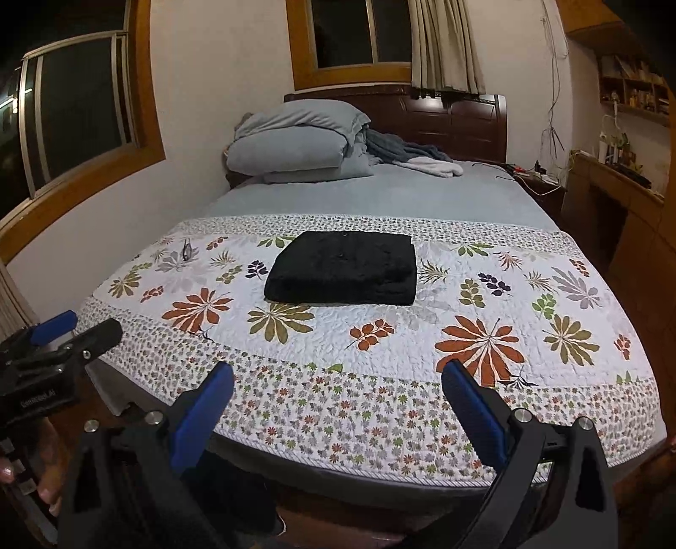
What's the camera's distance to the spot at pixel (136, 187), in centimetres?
Around 117.2 cm.
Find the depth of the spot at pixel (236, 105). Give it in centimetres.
The camera is 182.7 cm from the spot at pixel (236, 105).
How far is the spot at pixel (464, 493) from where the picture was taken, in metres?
The depth is 0.237 m.
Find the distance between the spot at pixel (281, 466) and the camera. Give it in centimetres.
Estimated at 31.5 cm.
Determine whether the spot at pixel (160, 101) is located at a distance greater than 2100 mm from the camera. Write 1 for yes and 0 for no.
0
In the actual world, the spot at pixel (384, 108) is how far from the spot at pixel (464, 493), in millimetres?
Close to 2199 mm.
